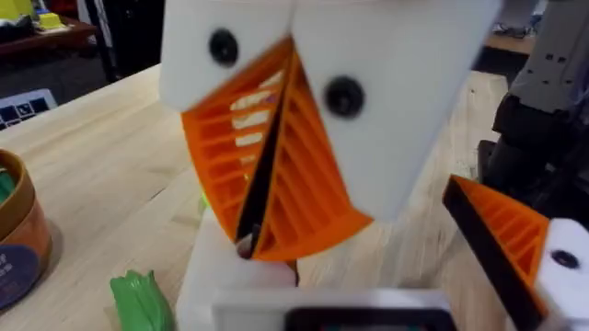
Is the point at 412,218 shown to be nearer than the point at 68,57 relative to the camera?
Yes

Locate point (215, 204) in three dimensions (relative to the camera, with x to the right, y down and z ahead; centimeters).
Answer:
(-3.4, 1.6, 14.9)

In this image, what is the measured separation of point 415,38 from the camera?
0.267 feet

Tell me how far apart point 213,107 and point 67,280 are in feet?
0.965

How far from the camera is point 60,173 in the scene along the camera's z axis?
1.475 ft

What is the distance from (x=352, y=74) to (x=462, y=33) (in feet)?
0.092

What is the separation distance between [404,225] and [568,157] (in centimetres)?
19.5

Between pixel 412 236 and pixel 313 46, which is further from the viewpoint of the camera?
pixel 412 236

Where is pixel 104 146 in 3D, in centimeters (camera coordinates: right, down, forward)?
(-28.4, -3.4, 50.7)

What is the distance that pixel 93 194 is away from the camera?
1.375 feet

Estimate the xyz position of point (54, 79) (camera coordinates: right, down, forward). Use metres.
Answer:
(-2.041, -0.770, 2.881)

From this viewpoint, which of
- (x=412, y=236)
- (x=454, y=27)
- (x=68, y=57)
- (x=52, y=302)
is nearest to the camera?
(x=454, y=27)

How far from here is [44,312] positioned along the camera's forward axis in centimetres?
29.4

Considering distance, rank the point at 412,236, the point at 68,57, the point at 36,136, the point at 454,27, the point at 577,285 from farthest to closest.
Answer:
1. the point at 68,57
2. the point at 36,136
3. the point at 412,236
4. the point at 577,285
5. the point at 454,27

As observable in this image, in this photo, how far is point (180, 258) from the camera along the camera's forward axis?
1.139 feet

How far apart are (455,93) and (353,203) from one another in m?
0.045

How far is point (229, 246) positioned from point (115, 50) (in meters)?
2.809

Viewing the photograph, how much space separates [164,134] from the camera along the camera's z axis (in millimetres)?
542

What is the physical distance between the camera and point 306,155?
0.389 feet

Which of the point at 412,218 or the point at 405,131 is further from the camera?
the point at 412,218

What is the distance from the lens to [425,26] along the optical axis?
7.9cm

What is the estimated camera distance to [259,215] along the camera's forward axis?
15.0 cm

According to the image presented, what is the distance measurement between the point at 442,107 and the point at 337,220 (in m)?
0.053
